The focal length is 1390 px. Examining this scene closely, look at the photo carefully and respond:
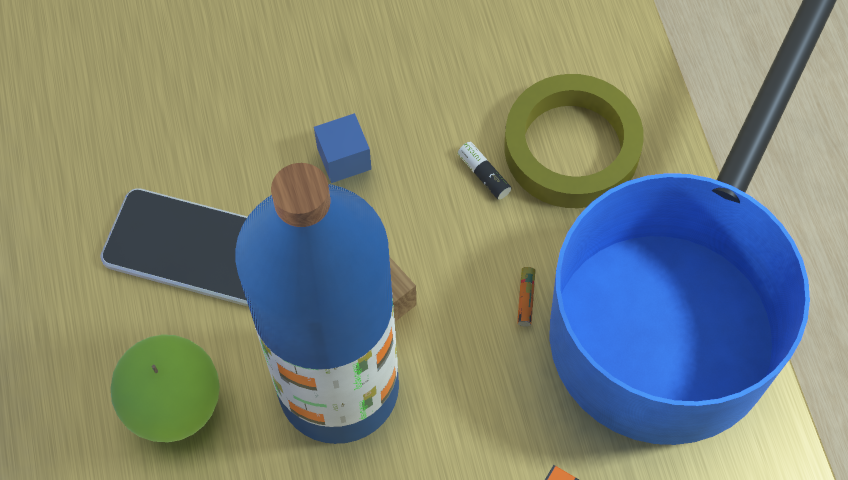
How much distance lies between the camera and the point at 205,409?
3.136ft

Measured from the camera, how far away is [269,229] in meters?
0.755

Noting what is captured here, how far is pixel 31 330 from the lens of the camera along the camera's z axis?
1.029 meters

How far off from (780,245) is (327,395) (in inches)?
13.02

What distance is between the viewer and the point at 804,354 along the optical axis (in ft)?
5.806

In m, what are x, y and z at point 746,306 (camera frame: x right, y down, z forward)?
(0.238, 0.049, 1.027)

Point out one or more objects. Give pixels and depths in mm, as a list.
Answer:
- battery [484, 170]: 1066 mm

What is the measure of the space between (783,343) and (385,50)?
0.394 meters

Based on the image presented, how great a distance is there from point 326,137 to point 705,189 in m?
0.286

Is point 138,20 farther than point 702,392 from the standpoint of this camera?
Yes

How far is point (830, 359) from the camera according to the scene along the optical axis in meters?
1.766

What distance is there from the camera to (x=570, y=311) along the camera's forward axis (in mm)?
1027

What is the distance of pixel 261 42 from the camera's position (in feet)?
3.721

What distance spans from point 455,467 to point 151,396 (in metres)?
0.217

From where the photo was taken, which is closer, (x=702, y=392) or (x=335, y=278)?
(x=335, y=278)

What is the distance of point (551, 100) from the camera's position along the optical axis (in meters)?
1.092

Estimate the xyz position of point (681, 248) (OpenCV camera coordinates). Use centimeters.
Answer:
(19.4, 0.6, 104.8)

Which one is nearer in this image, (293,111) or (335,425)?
(335,425)
